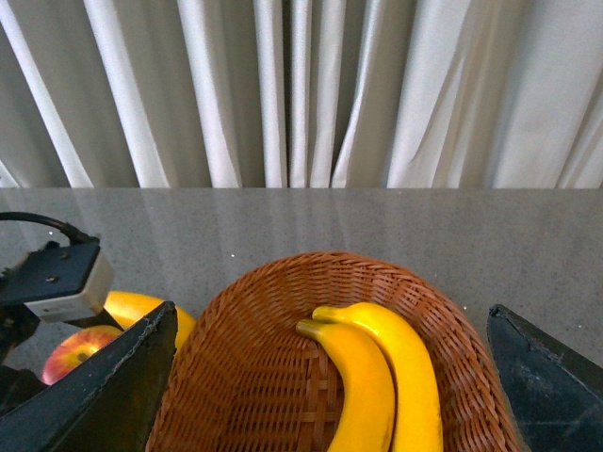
- Depth of pixel column 252, row 234 from the viewer? In cm, please.
= 55.8
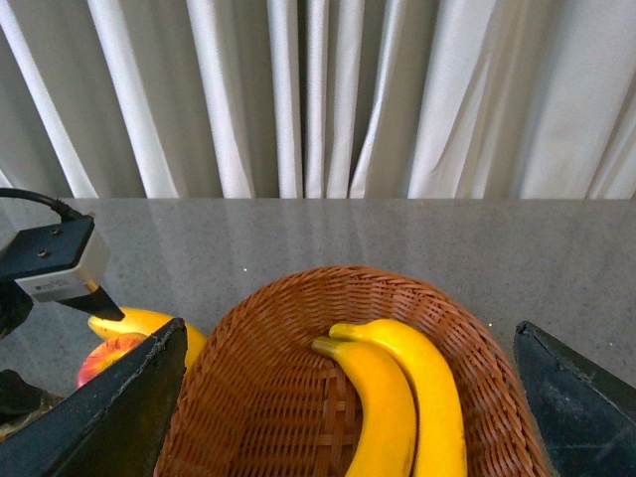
- Depth of pixel column 71, row 136 from the viewer? In cm, please.
= 62.6
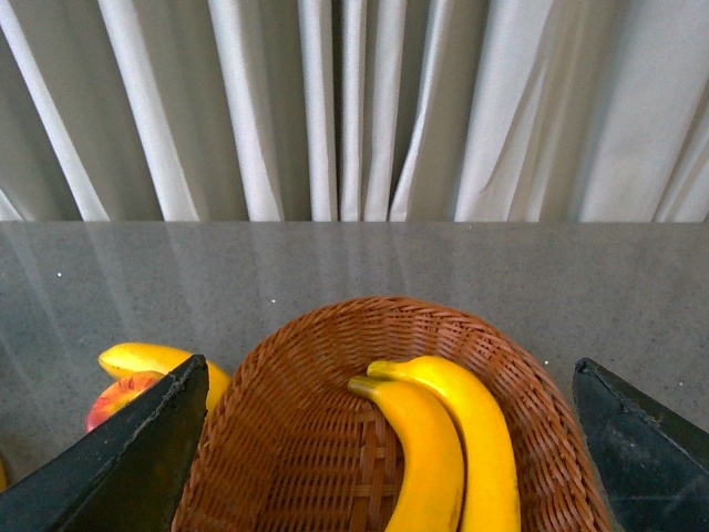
- Depth of pixel column 174, row 500 from the viewer? In cm, please.
= 8.4
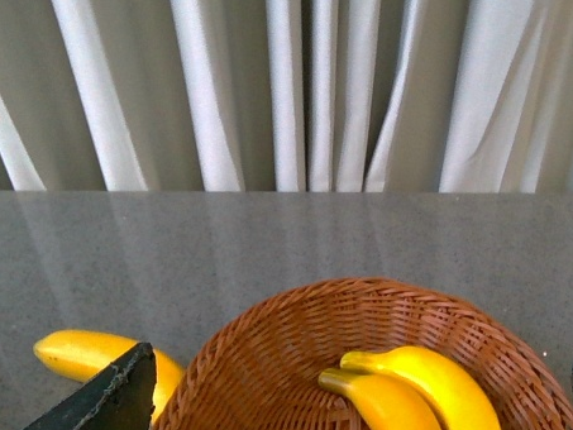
- Depth of pixel column 12, row 390 from the viewer? In cm, please.
= 40.9
